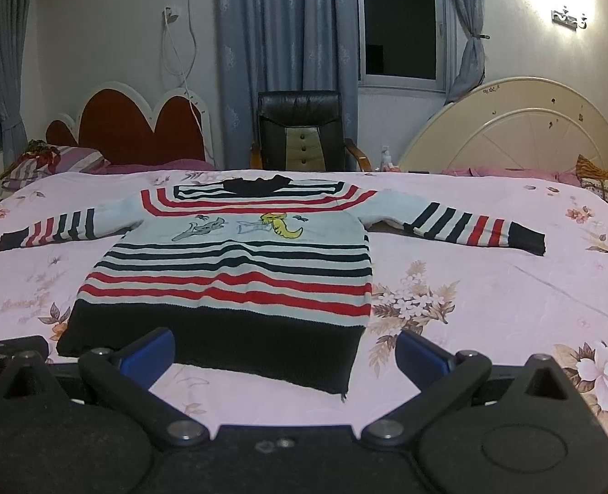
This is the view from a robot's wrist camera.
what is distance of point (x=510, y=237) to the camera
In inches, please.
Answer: Approximately 20.8 in
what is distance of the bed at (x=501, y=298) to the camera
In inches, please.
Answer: Approximately 15.9 in
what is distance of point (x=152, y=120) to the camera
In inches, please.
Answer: Approximately 74.6 in
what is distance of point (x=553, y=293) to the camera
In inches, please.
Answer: Approximately 15.9 in
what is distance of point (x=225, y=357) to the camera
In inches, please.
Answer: Approximately 13.4 in
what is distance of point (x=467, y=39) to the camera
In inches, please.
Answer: Approximately 62.0 in
